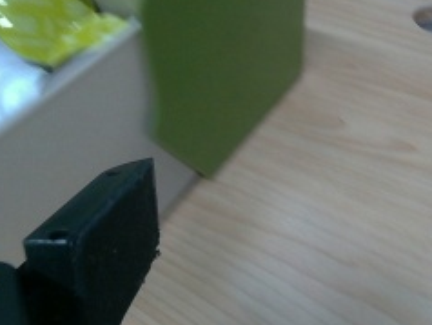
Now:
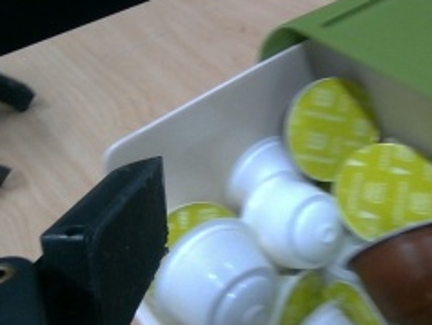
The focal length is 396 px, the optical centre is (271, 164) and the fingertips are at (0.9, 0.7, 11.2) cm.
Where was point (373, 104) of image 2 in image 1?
out of view
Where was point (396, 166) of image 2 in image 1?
[106, 33]
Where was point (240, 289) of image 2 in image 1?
out of view
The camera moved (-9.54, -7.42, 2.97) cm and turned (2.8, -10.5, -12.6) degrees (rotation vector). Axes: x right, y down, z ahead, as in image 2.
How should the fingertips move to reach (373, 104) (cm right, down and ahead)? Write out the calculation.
In image 1: out of view, so can't triangulate
Depth ≈ 20.9 cm
Right of the camera = (x - centre x) × depth / focal length = (373 - 271) × 20.9 / 396 = 5.4 cm
Down from the camera = (y - centre y) × depth / focal length = (104 - 164) × 20.9 / 396 = -3.2 cm
Offset = (right, down, depth) - fingertips = (5.4, -3.2, 20.9) - (0.9, 0.7, 11.2) = (4.5, -3.9, 9.7) cm
Would closing now pinch that exact spot? no
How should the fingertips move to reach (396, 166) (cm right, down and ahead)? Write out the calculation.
In image 1: (106, 33)
Lens distortion: small
Corrected for the turn = (106, 33) rotated by (-2.8, 10.5, 12.6) degrees = (215, 37)
Disparity in x = 215 - 396 = -181 px
Pixels from centre = 215 - 271 = -56 px
Depth = (focal length × move right - pixels from centre × move ahead) / disparity = (396 × (-9.54) - (-56) × 2.97) / (-181) = (-3777.84 - (-166.32)) / (-181) = -3611.52 / (-181) = 20.0 cm
Right of the camera = (x - centre x) × depth / focal length = (396 - 271) × 20.0 / 396 = 6.3 cm
Down from the camera = (y - centre y) × depth / focal length = (166 - 164) × 20.0 / 396 = 0.1 cm
Offset = (right, down, depth) - fingertips = (6.3, 0.1, 20.0) - (0.9, 0.7, 11.2) = (5.4, -0.6, 8.8) cm
Would closing now pinch that exact spot? no
